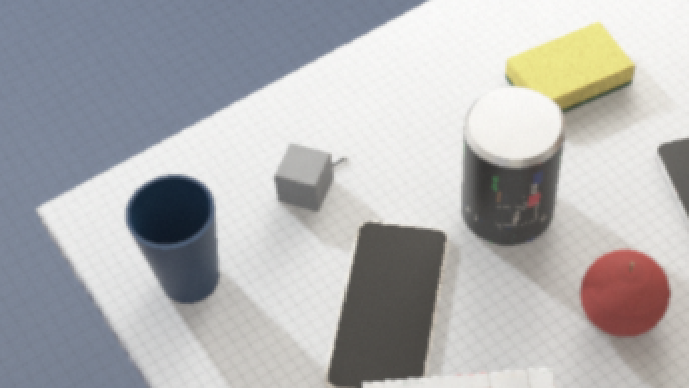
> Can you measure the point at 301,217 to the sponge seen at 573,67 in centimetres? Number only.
26.1
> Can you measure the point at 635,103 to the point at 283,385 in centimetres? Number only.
38.7
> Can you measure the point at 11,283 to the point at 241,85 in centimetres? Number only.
45.4
